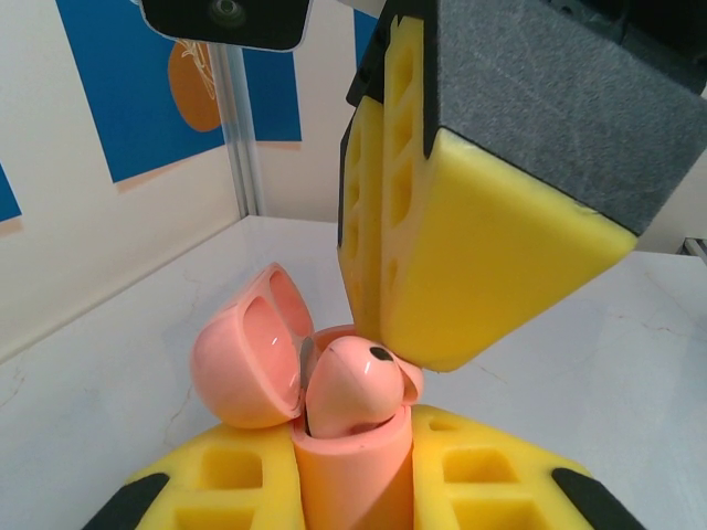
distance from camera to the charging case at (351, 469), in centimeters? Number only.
7.0
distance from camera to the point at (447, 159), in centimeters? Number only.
5.8
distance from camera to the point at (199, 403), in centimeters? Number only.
38.0
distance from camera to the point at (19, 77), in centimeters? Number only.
46.9
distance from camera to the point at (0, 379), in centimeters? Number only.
42.8
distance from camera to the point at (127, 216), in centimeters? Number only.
61.5
